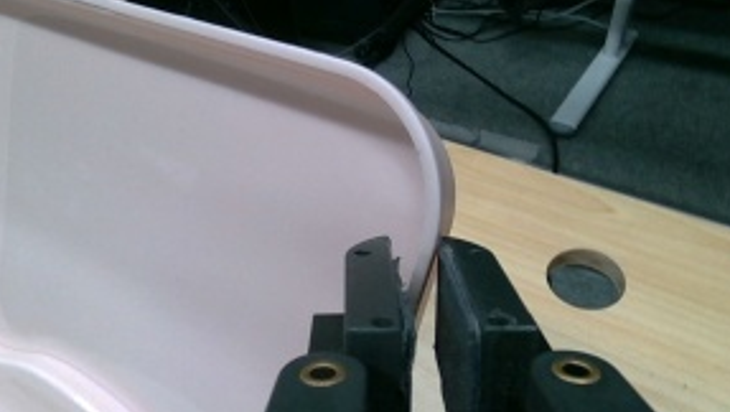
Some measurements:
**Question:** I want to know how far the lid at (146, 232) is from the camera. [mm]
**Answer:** around 191 mm

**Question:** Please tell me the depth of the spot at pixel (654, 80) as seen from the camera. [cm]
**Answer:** around 151.9 cm

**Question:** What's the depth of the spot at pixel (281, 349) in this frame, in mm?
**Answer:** around 169 mm

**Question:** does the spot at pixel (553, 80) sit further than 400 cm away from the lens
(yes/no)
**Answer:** no

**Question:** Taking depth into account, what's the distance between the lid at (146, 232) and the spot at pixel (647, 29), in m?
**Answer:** around 1.841 m

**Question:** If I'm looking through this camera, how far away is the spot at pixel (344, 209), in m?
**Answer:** around 0.151 m

